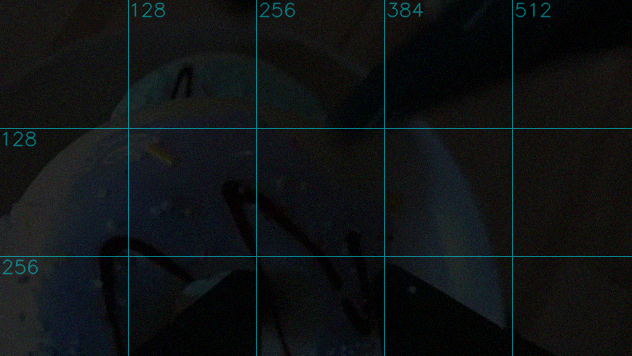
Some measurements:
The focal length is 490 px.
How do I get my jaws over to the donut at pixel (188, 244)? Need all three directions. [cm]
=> 2.7 left, then 1.8 up, then 1.5 back
